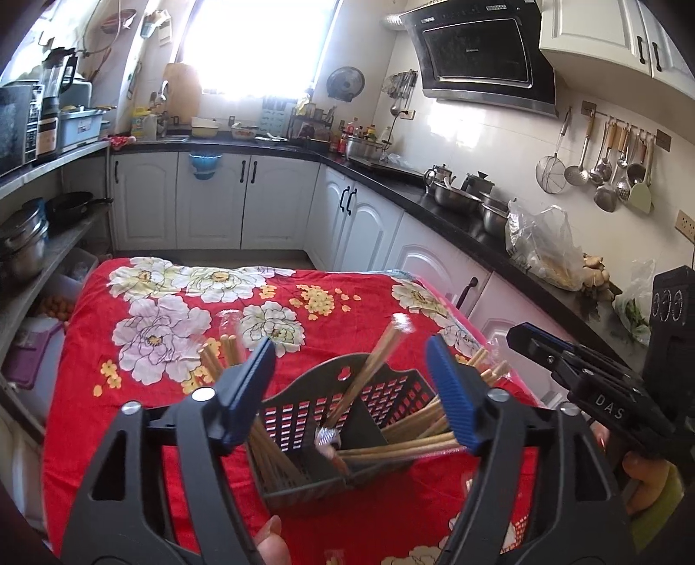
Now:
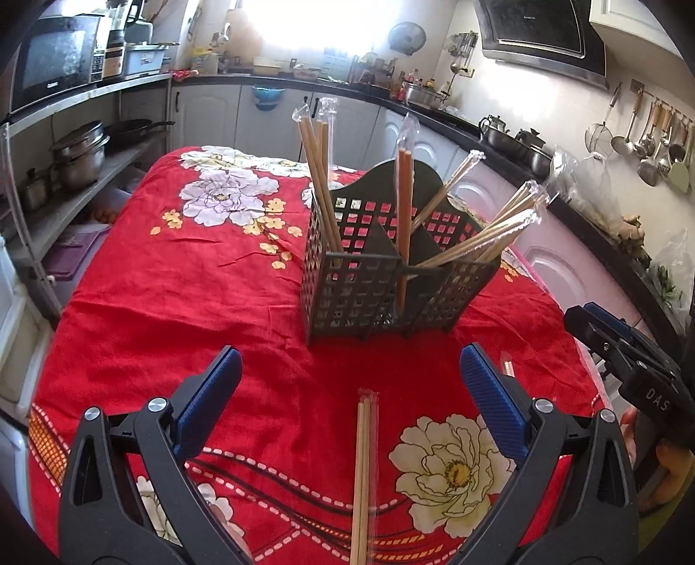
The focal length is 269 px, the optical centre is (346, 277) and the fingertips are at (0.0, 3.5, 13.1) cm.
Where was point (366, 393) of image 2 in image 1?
[332, 553]
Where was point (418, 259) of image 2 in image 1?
[356, 442]
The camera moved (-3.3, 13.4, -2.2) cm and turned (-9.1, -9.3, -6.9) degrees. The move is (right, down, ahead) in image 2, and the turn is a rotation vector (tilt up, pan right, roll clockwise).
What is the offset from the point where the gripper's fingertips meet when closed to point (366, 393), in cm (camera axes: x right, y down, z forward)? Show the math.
In image 1: (332, 553)
Lens distortion: too large to triangulate
Depth ~ 21.6 cm
Right of the camera ~ 1.7 cm
Down from the camera ~ 10.0 cm
Offset = (right, down, depth) - fingertips = (1.7, 10.0, 21.6) - (0.0, 3.5, 13.1) = (1.7, 6.5, 8.5) cm
Would the fingertips close on that exact spot? no
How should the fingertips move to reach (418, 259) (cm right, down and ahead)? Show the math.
In image 1: (356, 442)
Lens distortion: too large to triangulate
Depth ~ 25.4 cm
Right of the camera = (x - centre x) * depth / focal length = (418 - 346) * 25.4 / 269 = 6.8 cm
Down from the camera = (y - centre y) * depth / focal length = (259 - 277) * 25.4 / 269 = -1.7 cm
Offset = (right, down, depth) - fingertips = (6.8, -1.7, 25.4) - (0.0, 3.5, 13.1) = (6.8, -5.2, 12.3) cm
Would the fingertips close on that exact spot? no
